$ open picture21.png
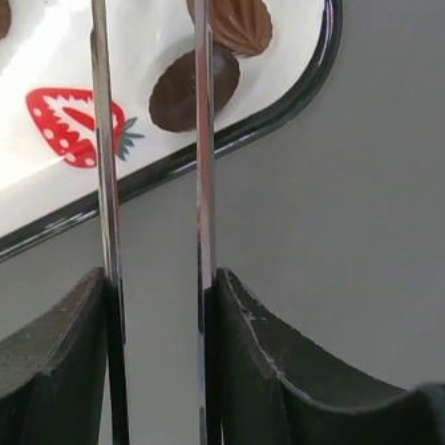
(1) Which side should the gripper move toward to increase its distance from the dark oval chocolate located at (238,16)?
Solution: left
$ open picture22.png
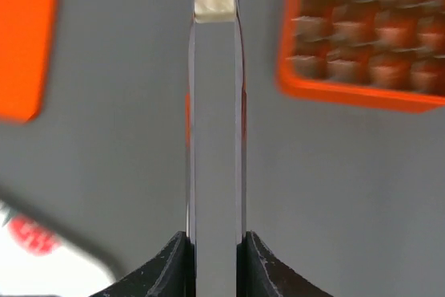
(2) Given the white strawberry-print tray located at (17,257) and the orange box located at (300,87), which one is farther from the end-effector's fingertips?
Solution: the white strawberry-print tray
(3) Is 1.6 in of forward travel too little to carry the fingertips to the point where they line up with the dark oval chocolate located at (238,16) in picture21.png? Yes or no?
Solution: yes
